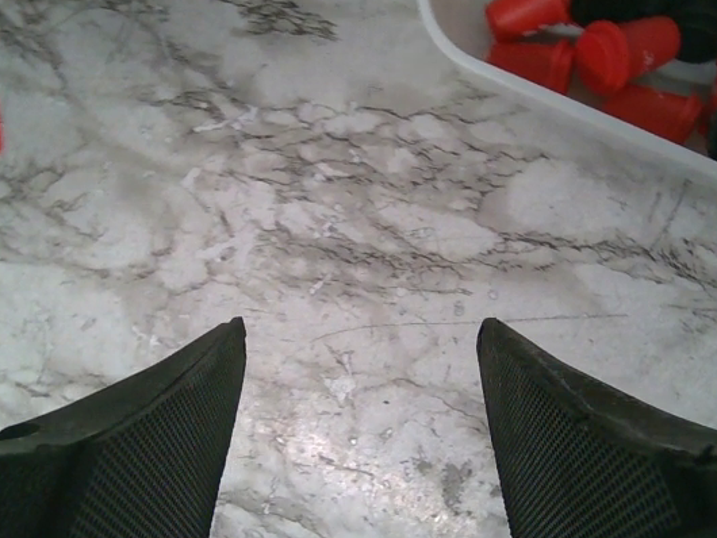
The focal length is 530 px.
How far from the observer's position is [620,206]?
0.974ft

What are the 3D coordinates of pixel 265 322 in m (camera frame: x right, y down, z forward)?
(-0.060, 0.035, 0.346)

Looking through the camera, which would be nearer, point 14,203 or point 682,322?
point 682,322

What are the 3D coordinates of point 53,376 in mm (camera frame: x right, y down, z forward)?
(-221, 78, 385)

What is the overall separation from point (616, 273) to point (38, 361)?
39.6 cm

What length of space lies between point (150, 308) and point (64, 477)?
1.059ft

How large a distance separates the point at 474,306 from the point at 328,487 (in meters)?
0.148

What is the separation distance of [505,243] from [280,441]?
18.9 centimetres

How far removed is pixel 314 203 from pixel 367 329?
0.282 ft

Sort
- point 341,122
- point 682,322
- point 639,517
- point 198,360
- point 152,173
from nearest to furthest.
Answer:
point 639,517, point 198,360, point 682,322, point 341,122, point 152,173

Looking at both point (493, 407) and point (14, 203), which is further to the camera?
point (14, 203)

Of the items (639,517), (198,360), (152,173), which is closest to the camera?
(639,517)

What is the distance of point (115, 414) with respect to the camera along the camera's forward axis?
0.279 ft

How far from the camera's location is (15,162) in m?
0.391

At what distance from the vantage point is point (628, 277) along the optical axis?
0.971 ft

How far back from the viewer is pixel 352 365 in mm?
333

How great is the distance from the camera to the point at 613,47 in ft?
0.833

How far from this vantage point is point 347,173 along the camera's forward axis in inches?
13.13

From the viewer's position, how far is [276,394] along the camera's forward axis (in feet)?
1.132

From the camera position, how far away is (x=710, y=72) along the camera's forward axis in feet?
0.918

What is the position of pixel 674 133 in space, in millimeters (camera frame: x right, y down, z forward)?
(157, -68, 260)

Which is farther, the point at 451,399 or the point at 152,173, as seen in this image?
the point at 152,173

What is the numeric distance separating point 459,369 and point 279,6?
0.258m
